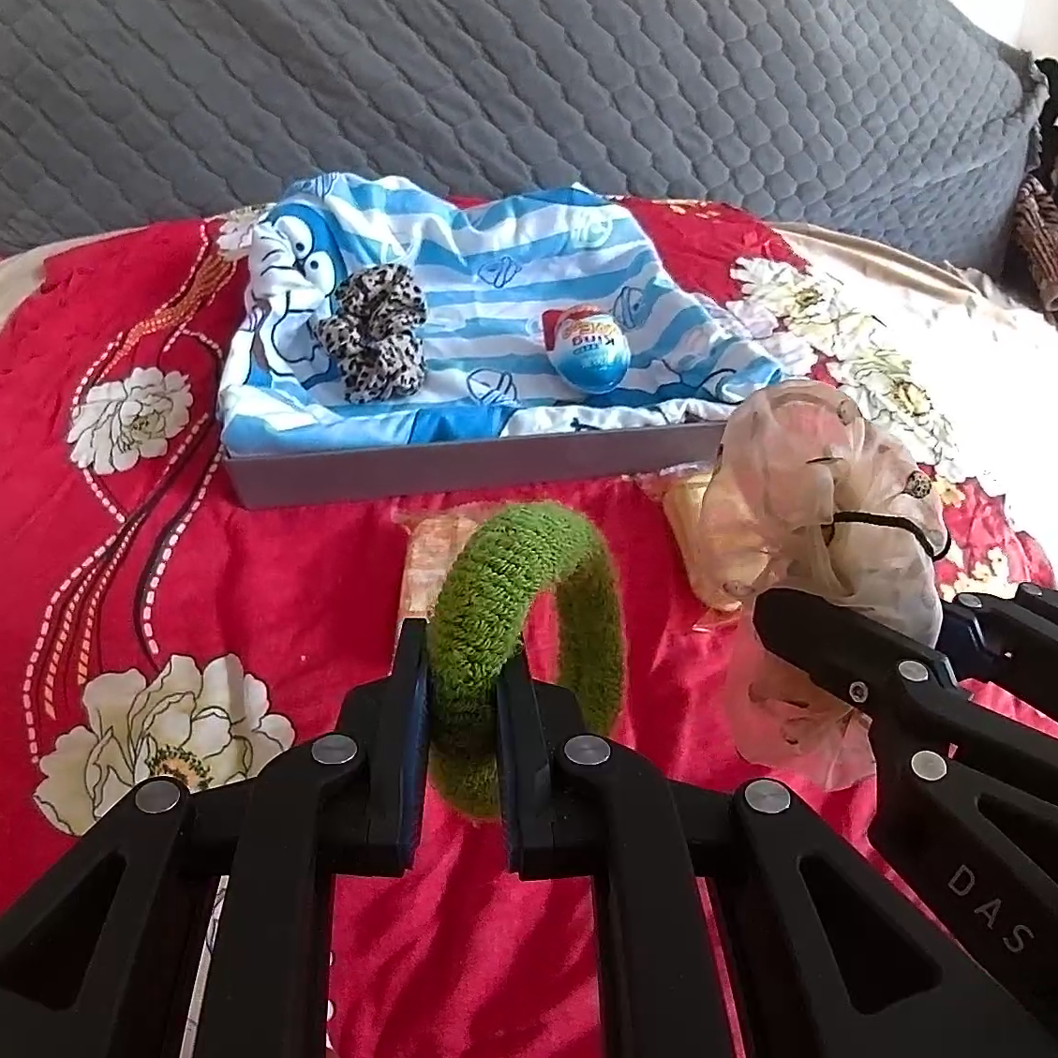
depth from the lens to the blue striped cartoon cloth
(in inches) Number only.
16.7
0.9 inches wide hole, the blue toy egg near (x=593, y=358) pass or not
No.
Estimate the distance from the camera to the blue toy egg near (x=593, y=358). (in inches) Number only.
13.1
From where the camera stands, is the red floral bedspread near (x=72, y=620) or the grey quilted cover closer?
red floral bedspread
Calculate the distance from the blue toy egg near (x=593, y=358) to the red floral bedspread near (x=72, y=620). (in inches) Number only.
12.7
